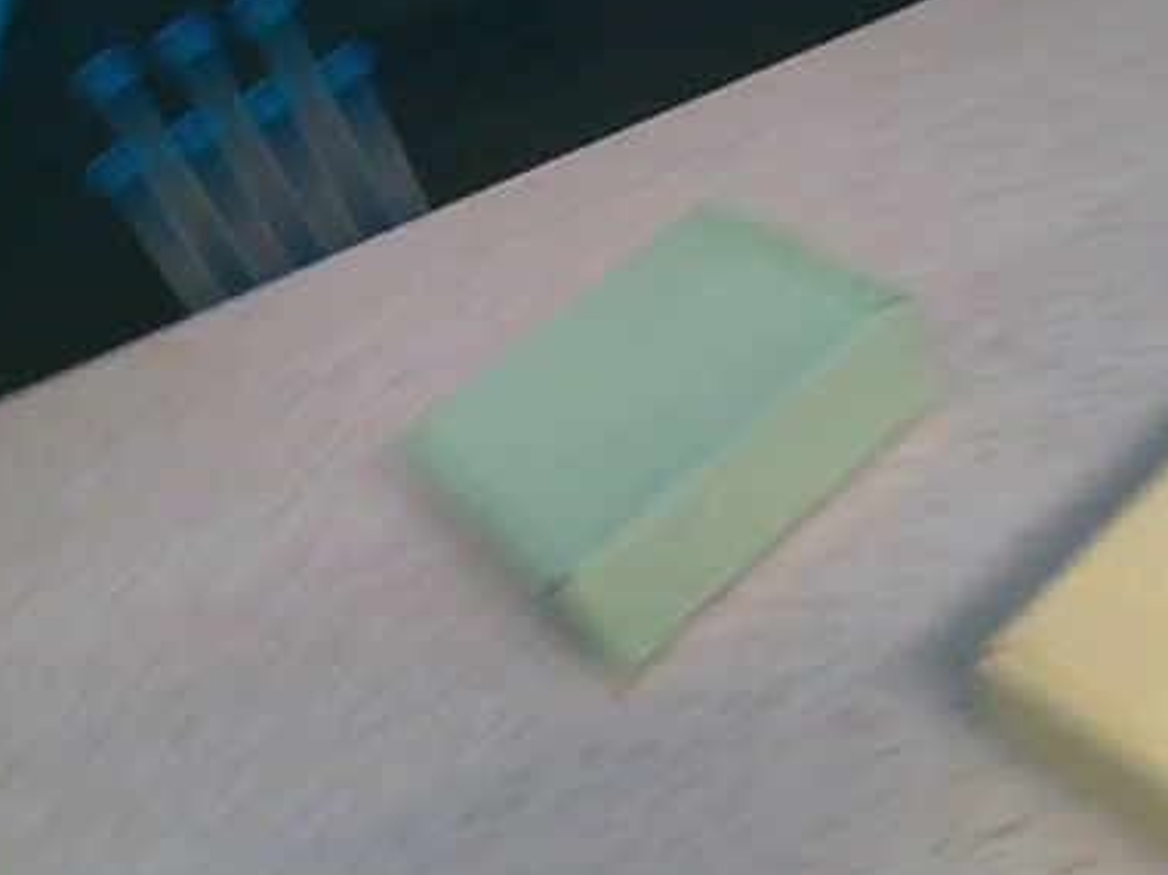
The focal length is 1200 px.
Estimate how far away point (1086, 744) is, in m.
0.292
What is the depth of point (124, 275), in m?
0.574
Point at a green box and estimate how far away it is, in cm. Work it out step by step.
Position in the image: (716, 389)
Opposite edges: (510, 560), (838, 265)
Span in the image = √((838 − 510)² + (560 − 265)²) = 441 px
True span ≈ 15.2 cm
Depth = focal length × true span ÷ span in the image = 1200 × 15.2 ÷ 441 = 41.4 cm
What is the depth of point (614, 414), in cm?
40.2
